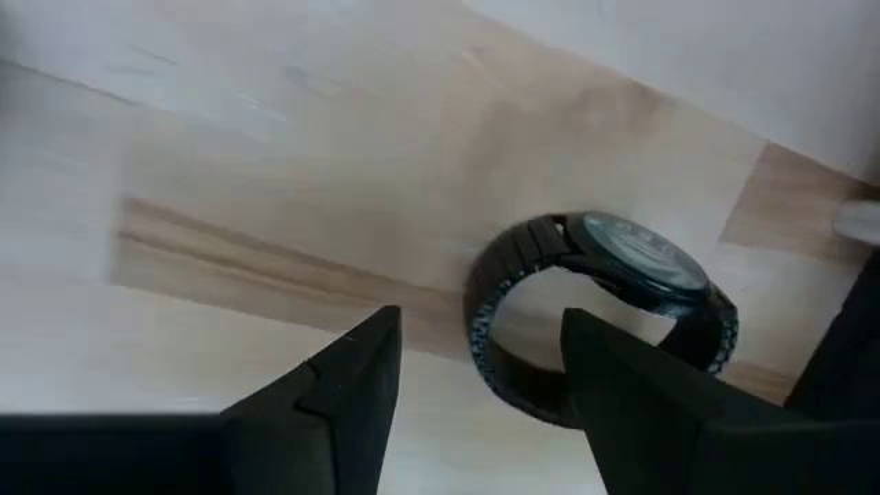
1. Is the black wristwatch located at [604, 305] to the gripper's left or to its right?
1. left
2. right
2
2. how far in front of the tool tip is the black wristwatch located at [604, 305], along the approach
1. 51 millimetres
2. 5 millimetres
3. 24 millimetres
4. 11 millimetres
3
